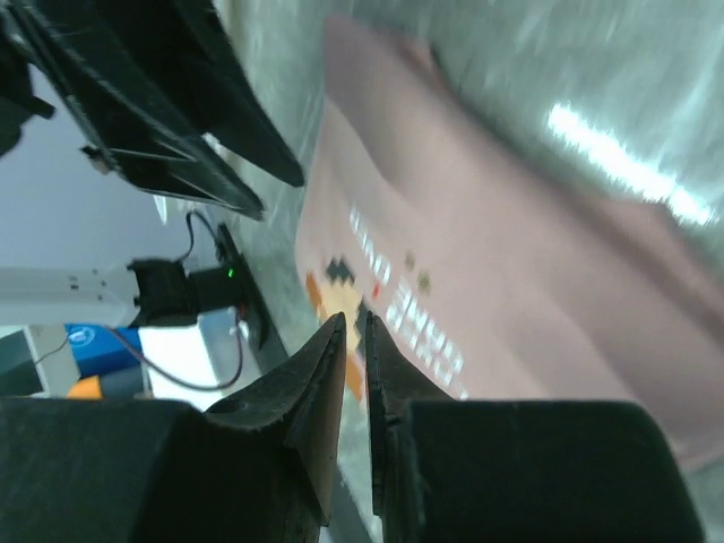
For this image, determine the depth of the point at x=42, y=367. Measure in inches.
39.8
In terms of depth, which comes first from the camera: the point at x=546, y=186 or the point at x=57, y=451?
point at x=57, y=451
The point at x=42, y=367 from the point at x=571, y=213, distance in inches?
47.7
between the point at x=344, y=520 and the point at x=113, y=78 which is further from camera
point at x=344, y=520
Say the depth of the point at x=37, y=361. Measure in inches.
39.4
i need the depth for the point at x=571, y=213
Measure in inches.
6.4
